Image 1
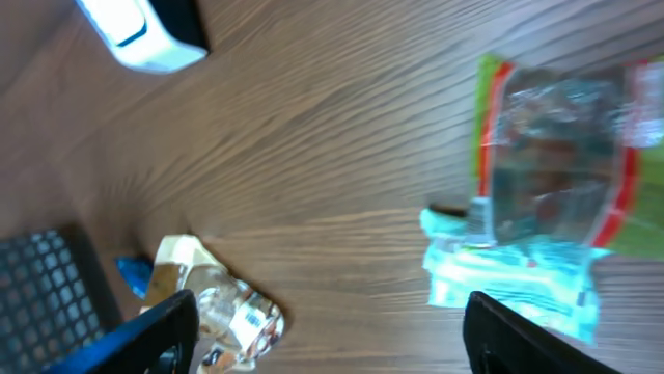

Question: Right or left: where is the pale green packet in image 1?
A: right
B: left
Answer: A

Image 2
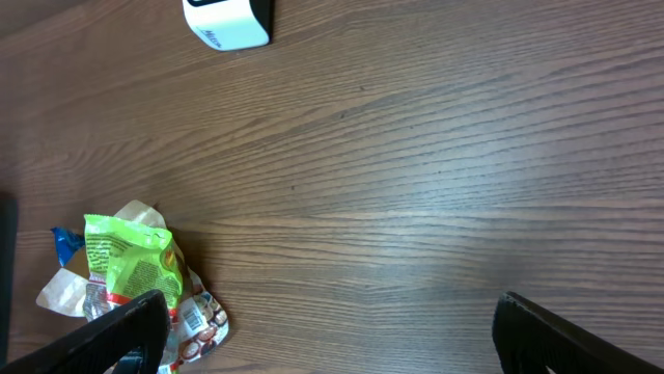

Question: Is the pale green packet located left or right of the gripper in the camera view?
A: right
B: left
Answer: B

